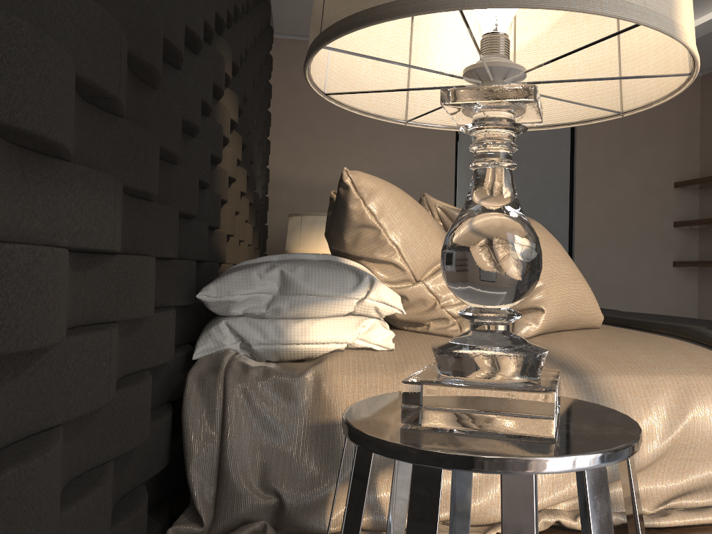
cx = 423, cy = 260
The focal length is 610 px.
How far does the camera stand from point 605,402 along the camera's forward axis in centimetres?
134

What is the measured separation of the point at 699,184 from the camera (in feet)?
15.9

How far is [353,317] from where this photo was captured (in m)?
1.42

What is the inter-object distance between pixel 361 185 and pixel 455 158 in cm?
331

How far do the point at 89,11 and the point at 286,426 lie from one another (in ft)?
2.62

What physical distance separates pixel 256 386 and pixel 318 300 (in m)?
0.25

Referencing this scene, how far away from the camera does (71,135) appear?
644 mm

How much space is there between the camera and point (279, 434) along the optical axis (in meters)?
1.20

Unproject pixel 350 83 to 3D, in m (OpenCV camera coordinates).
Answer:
(-0.10, -0.25, 0.87)

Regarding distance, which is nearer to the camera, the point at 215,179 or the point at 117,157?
the point at 117,157

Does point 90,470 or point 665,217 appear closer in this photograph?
point 90,470

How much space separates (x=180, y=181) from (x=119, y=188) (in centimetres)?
49

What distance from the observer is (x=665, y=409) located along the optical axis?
1.36 m

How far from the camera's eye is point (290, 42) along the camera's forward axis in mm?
4538

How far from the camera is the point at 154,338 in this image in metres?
1.10

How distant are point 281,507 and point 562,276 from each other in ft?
3.24

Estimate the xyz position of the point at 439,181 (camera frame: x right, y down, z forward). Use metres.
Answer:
(0.13, -0.61, 4.72)

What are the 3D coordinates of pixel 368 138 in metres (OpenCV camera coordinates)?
(-0.41, -0.92, 4.63)

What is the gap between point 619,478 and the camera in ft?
4.26

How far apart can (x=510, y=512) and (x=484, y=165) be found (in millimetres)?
385

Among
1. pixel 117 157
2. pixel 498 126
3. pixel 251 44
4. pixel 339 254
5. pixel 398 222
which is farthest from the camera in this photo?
pixel 251 44

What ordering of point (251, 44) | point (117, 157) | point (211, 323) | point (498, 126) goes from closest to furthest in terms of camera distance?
point (498, 126) → point (117, 157) → point (211, 323) → point (251, 44)

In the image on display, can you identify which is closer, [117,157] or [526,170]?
[117,157]
